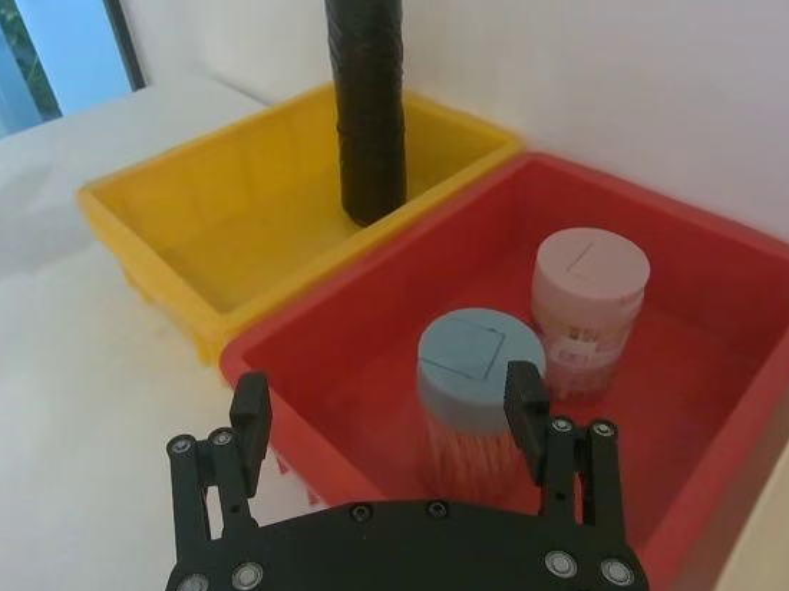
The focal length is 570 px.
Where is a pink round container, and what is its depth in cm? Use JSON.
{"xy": [590, 270], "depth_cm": 25.1}
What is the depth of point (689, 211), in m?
0.297
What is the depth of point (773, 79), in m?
0.253
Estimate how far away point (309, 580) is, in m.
0.101
